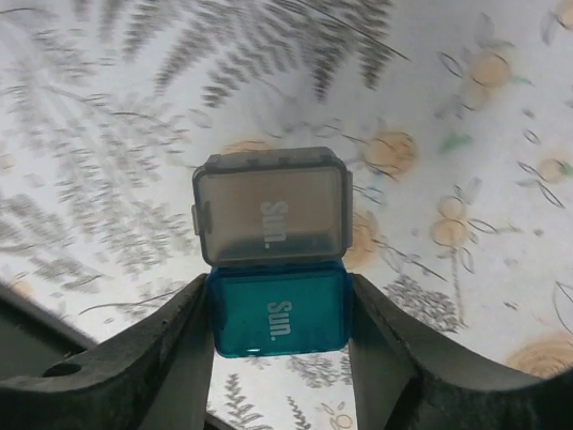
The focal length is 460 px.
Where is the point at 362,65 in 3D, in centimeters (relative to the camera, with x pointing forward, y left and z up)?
(17.2, -2.8, 5.5)

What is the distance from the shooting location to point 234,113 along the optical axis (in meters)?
0.187

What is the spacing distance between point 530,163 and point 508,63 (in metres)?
0.036

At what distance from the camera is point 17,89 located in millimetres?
204

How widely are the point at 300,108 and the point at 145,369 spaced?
12.8cm

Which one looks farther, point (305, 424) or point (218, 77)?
point (305, 424)

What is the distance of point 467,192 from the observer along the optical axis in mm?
175

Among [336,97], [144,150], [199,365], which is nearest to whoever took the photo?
[199,365]

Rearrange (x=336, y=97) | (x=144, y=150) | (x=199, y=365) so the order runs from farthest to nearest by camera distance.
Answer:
1. (x=144, y=150)
2. (x=336, y=97)
3. (x=199, y=365)

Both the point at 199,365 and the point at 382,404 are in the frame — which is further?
the point at 199,365

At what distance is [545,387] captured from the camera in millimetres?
39

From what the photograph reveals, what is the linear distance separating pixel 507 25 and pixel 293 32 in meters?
0.074

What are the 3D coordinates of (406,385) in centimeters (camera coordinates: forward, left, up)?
(7.2, -1.9, -2.7)

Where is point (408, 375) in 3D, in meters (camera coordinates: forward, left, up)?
(0.071, -0.019, -0.025)

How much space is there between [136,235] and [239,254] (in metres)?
0.106

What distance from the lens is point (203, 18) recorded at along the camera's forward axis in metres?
0.179

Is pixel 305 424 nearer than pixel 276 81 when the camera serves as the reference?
No

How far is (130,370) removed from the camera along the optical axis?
2.87 inches

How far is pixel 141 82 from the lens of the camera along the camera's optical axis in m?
0.191

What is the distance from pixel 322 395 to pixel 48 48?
0.195m

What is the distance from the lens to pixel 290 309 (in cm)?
12.5

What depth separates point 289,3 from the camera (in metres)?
0.171

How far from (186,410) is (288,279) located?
0.041 m
